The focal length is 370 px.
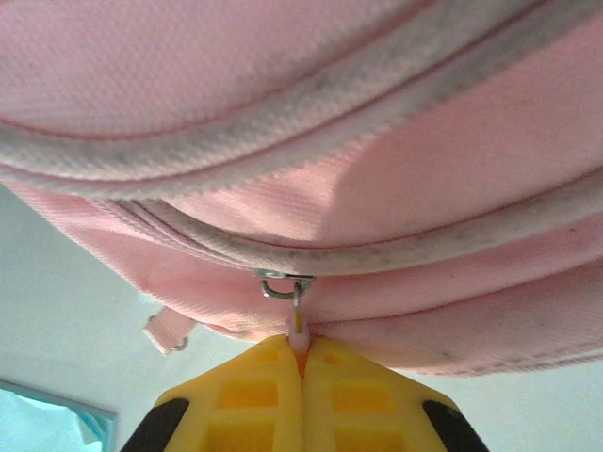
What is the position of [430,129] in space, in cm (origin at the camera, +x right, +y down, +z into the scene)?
(2.0, -1.5, 5.5)

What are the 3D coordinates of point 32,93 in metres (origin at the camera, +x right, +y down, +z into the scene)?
(-0.039, -0.020, 0.054)

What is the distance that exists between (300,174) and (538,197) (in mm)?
41

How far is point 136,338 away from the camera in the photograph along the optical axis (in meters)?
0.18

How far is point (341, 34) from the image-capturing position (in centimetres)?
4.8

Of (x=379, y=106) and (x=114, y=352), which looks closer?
(x=379, y=106)

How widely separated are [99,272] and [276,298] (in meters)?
0.12

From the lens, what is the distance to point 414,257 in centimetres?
7.3

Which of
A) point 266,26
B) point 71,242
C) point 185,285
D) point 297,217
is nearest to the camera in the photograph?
point 266,26

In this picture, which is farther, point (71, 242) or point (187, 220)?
point (71, 242)

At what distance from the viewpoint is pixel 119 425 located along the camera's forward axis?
0.20 metres

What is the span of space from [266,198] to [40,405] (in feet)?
0.69

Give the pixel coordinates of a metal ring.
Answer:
[283, 285]

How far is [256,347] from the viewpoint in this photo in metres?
0.09

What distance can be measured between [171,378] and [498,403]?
0.506 feet

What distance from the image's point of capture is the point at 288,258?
7.6 centimetres

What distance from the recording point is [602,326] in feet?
0.23

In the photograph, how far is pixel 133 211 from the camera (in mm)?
70
